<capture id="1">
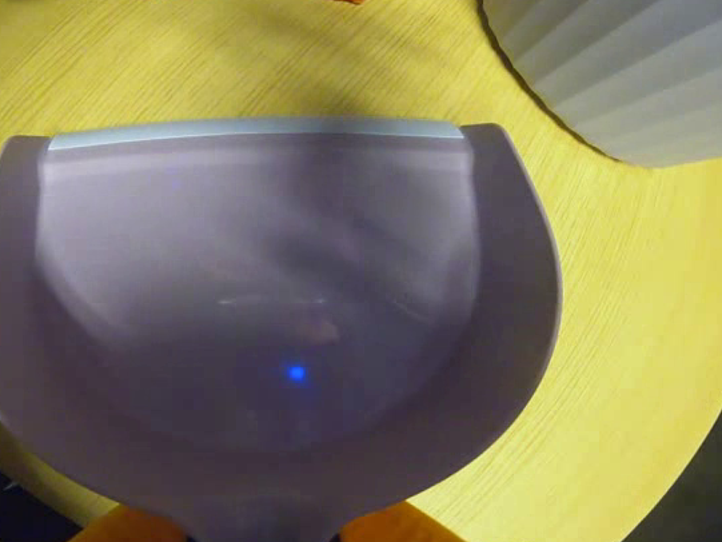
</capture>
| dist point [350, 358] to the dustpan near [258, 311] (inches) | 1.6 |
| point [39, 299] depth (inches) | 5.0 |
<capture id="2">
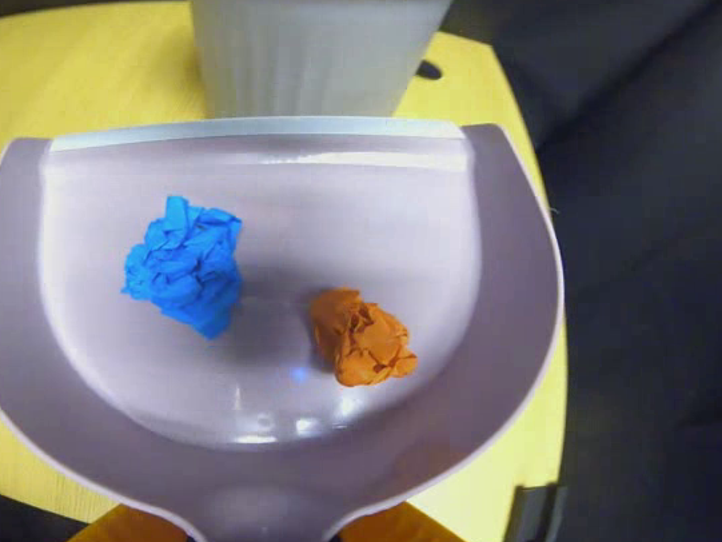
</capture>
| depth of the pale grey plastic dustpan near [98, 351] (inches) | 5.2 |
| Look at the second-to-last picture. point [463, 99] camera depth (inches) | 8.8 |
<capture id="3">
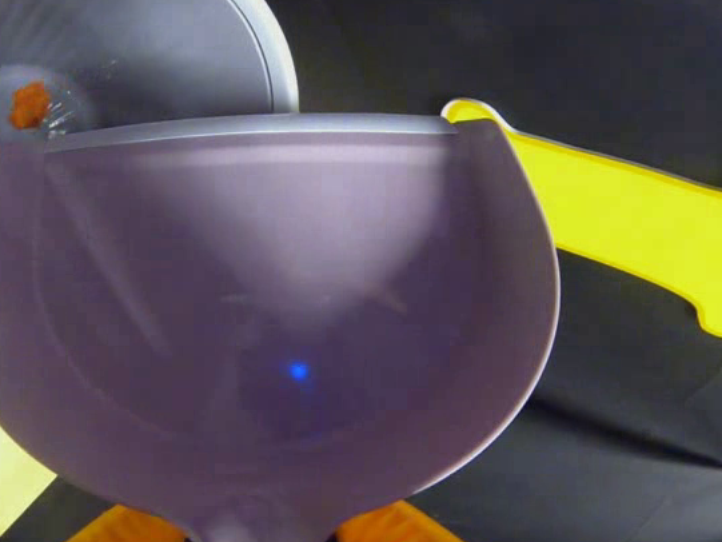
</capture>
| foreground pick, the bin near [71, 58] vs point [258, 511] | point [258, 511] |
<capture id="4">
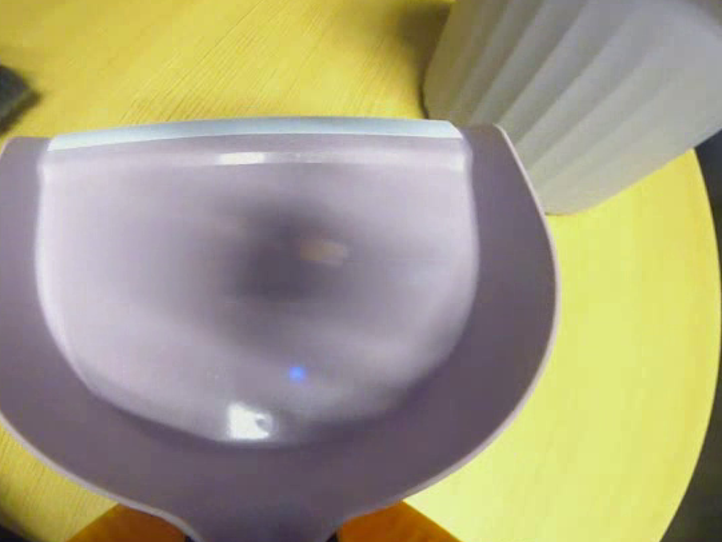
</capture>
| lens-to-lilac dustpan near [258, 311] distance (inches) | 5.9 |
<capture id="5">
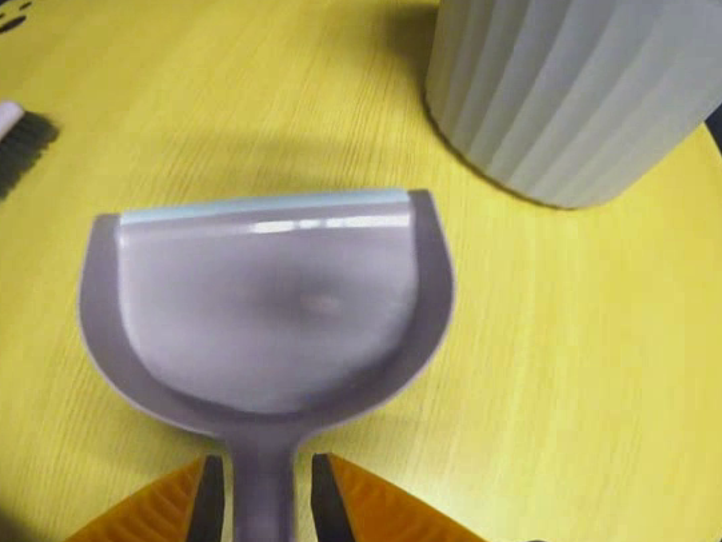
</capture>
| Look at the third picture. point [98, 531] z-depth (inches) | 2.8 |
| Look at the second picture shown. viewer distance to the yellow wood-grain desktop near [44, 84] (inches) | 11.1 |
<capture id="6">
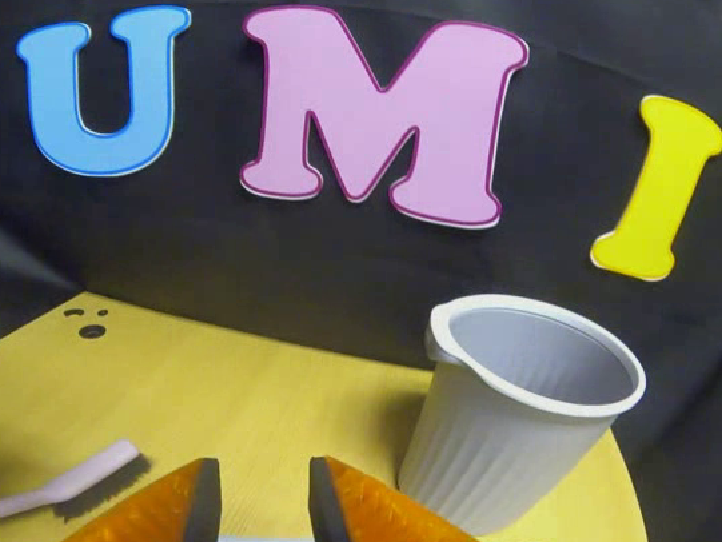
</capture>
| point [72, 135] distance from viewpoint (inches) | 18.5 |
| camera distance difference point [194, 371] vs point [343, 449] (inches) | 3.1 |
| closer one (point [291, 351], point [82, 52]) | point [82, 52] |
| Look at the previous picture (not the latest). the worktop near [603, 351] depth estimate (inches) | 9.0 |
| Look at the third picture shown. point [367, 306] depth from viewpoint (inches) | 6.5 |
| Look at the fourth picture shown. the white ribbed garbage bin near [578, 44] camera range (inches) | 5.5 |
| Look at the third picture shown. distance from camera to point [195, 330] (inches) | 5.9 |
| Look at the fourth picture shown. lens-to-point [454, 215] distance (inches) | 6.7 |
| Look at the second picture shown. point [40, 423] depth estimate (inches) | 3.5 |
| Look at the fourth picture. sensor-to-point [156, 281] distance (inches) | 5.6 |
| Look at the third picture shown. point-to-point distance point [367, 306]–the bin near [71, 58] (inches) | 8.3 |
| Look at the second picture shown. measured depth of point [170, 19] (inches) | 13.6 |
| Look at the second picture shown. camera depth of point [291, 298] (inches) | 6.1 |
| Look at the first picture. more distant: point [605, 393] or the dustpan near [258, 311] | point [605, 393] |
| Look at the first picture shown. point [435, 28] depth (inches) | 8.7 |
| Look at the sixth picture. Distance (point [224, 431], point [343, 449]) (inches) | 6.0 |
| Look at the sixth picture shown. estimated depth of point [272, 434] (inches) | 19.6 |
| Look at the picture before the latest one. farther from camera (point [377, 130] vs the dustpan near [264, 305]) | point [377, 130] |
